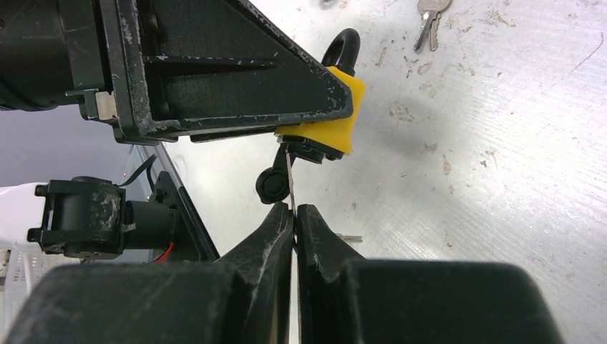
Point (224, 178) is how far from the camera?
14.6in
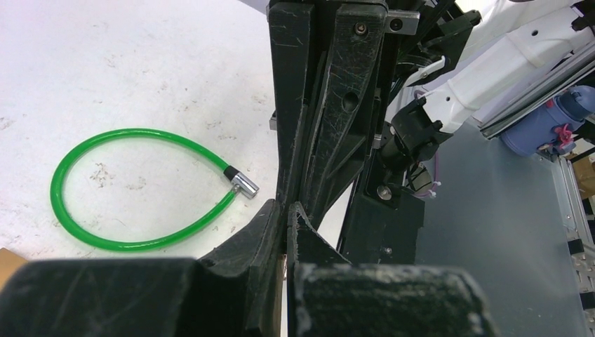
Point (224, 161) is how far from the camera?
18.5in
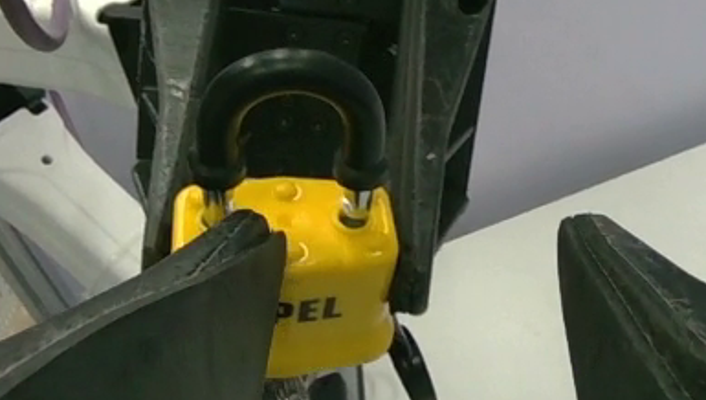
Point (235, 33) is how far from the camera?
9.0in
